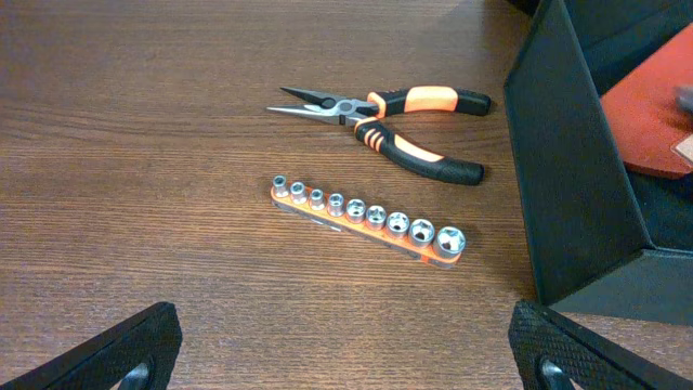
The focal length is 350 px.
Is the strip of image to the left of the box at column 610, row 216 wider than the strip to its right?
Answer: Yes.
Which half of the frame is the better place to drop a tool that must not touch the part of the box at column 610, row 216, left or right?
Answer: Left.
